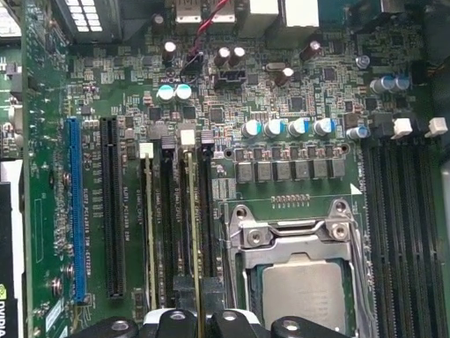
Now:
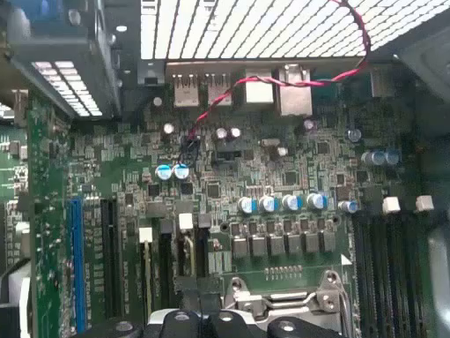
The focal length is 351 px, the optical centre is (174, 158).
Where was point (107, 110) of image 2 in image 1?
[107, 26]
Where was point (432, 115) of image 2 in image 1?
[445, 36]
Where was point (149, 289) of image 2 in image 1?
[150, 210]
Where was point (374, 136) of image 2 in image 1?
[383, 63]
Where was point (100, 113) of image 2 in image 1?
[100, 28]
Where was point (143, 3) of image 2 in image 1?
out of view
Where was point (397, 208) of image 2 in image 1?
[409, 129]
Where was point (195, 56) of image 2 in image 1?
out of view
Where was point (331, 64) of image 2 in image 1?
out of view
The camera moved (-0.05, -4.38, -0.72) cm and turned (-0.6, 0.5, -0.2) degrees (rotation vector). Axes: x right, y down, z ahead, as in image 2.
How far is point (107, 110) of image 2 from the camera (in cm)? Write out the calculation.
Same point in image 1: (107, 26)
Lens distortion: small
With the camera's turn undone = (107, 26) rotated by (0.6, -0.5, 0.2) degrees = (104, 21)
Disparity in y = 21 - 110 = -89 px
Pixels from centre = 21 - 158 = -137 px
Depth = (focal length × move down - pixels from centre × move ahead) / disparity = (351 × (-4.38) - (-137) × (-0.72)) / (-89) = (-1537.38 - 98.64) / (-89) = -1636.02 / (-89) = 18.4 cm
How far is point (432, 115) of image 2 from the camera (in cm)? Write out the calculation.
Same point in image 1: (445, 36)
Lens distortion: small
With the camera's turn undone = (445, 36) rotated by (0.6, -0.5, 0.2) degrees = (442, 34)
Disparity in y = 34 - 115 = -81 px
Pixels from centre = 34 - 158 = -124 px
Depth = (focal length × move down - pixels from centre × move ahead) / disparity = (351 × (-4.38) - (-124) × (-0.72)) / (-81) = (-1537.38 - 89.28) / (-81) = -1626.66 / (-81) = 20.1 cm
